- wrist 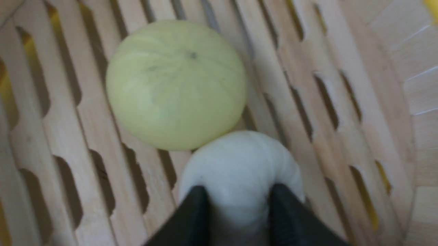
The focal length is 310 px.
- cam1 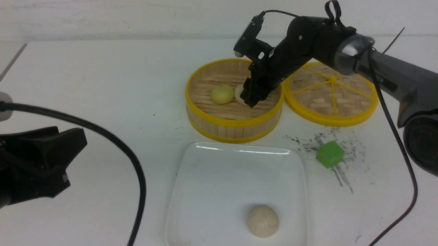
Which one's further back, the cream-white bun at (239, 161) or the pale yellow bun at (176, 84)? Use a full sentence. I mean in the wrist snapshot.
Measured from the camera, the farther of the cream-white bun at (239, 161) and the pale yellow bun at (176, 84) is the pale yellow bun.
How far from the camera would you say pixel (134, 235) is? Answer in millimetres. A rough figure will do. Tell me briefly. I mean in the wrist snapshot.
The distance from the camera to pixel (134, 235) is 142 mm.
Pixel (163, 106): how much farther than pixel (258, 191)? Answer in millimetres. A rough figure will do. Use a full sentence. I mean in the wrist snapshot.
The difference in camera distance, pixel (163, 106) minus pixel (258, 191), is 24 mm.
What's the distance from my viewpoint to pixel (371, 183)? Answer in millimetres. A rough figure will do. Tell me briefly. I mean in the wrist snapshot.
Pixel (371, 183) is at a depth of 164 mm.
